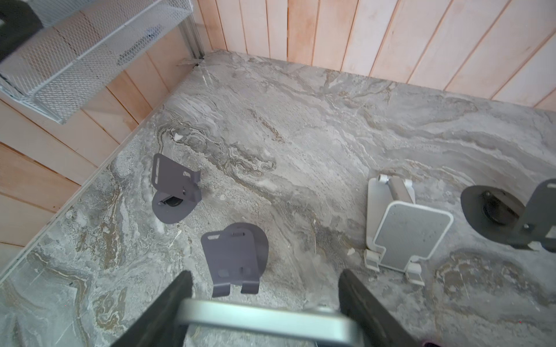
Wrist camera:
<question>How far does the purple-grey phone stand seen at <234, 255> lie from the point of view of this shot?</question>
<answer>roughly 223 millimeters</answer>
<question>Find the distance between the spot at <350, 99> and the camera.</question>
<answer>roughly 422 millimeters</answer>
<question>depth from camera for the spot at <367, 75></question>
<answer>roughly 450 millimeters</answer>
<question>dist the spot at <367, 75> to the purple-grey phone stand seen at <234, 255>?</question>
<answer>roughly 463 millimeters</answer>
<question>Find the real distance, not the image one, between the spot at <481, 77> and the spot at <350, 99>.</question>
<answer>roughly 229 millimeters</answer>
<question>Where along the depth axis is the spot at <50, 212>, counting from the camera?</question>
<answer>roughly 409 millimeters</answer>
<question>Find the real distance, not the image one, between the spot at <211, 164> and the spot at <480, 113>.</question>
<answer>roughly 520 millimeters</answer>
